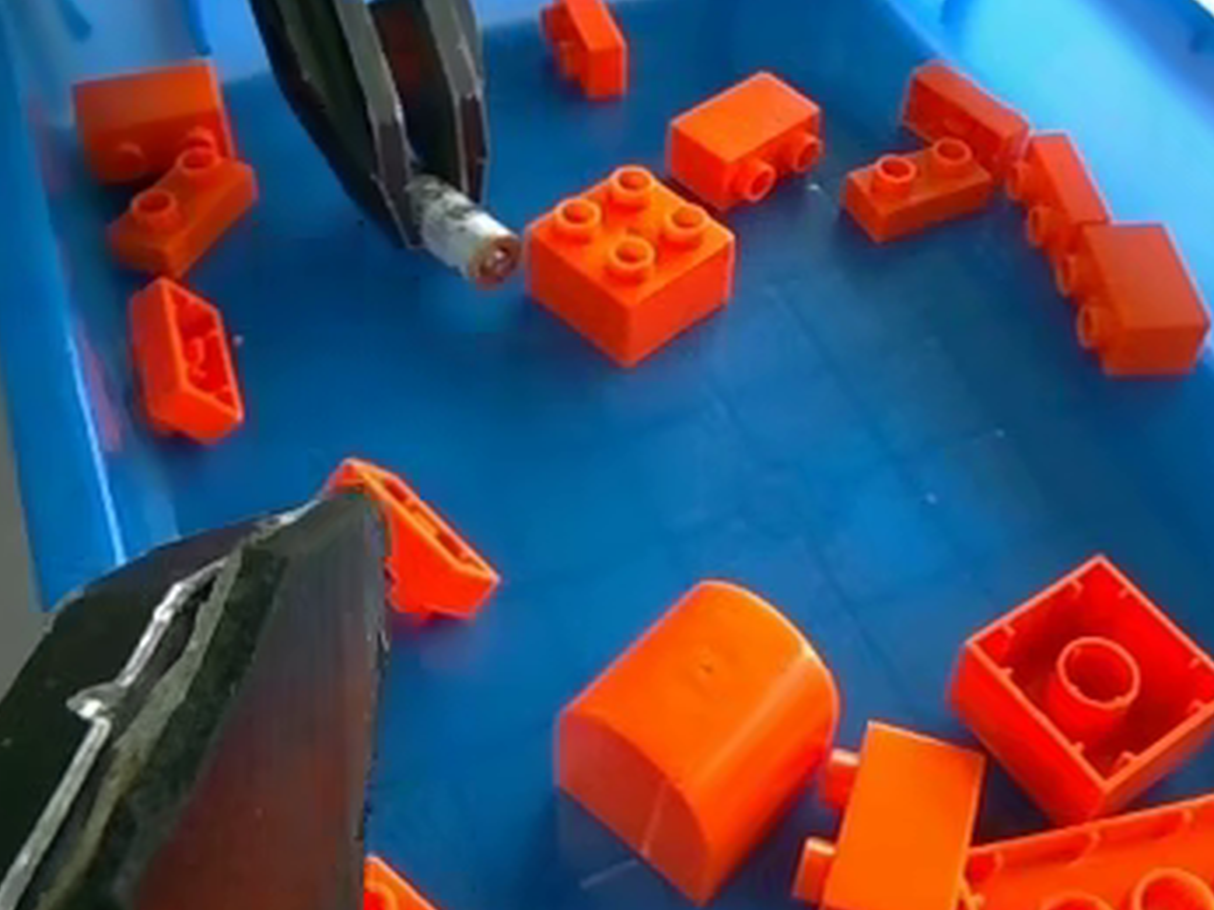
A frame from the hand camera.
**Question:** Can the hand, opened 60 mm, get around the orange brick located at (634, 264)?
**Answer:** yes

